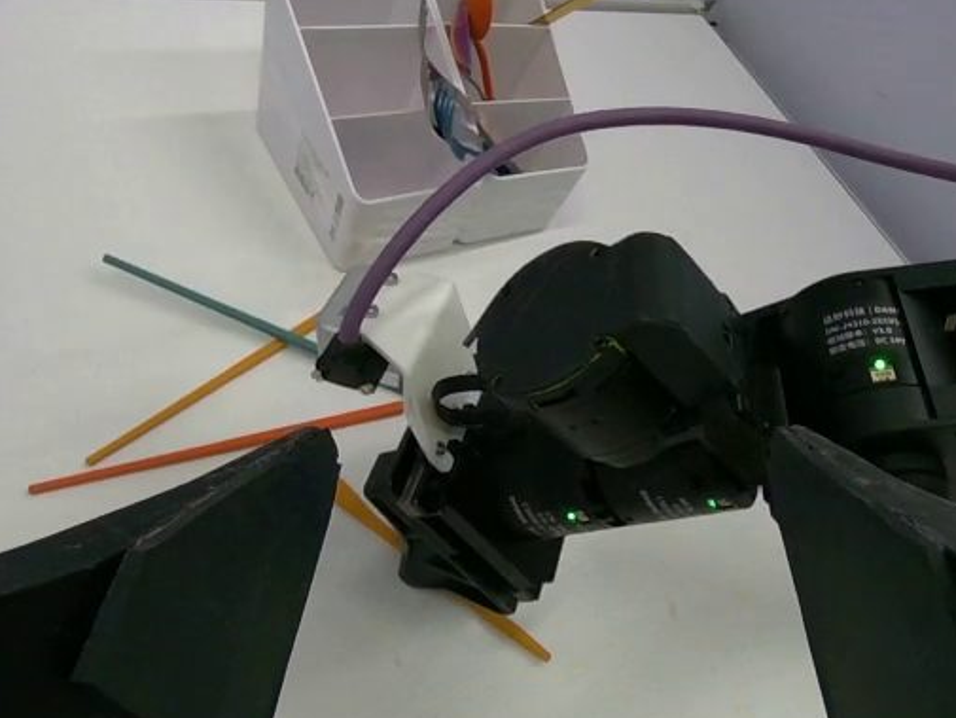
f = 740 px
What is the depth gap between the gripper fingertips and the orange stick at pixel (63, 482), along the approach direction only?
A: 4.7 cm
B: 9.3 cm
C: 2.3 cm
B: 9.3 cm
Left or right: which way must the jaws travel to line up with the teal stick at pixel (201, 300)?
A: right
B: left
B: left
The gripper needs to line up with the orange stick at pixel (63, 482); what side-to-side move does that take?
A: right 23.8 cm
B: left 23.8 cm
B: left 23.8 cm
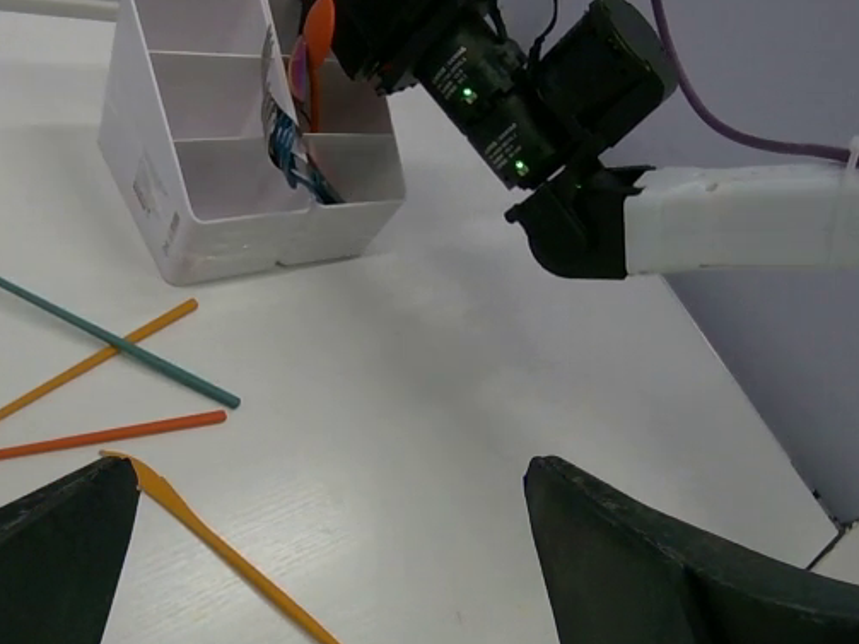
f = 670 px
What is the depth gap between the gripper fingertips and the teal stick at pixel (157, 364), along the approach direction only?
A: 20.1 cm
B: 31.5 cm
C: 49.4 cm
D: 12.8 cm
A: 20.1 cm
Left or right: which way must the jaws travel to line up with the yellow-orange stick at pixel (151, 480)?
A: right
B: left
B: left
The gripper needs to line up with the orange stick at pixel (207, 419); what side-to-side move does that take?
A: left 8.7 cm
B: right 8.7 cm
A: left 8.7 cm
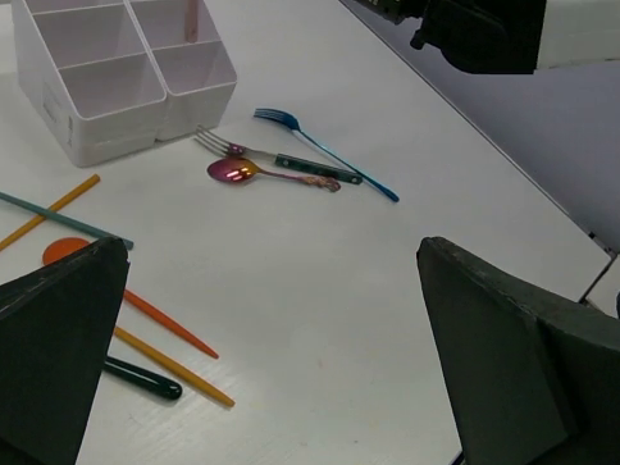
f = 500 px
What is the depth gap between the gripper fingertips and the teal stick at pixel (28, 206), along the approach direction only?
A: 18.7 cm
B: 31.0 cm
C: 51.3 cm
A: 18.7 cm
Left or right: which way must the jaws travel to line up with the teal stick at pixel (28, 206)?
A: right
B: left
B: left
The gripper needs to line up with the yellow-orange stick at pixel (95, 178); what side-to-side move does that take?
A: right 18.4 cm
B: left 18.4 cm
B: left 18.4 cm
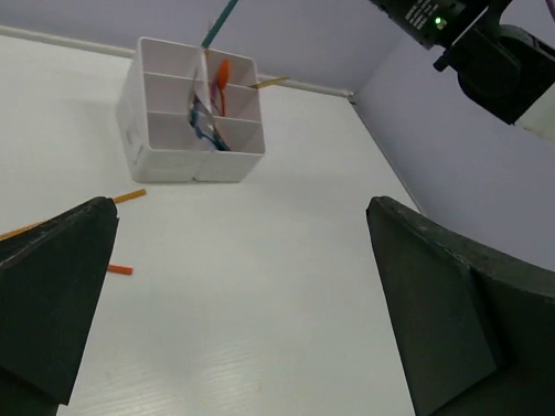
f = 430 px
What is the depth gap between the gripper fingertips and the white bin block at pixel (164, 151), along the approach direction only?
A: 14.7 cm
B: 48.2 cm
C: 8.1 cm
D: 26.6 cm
D: 26.6 cm
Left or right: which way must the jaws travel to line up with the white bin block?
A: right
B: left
B: left
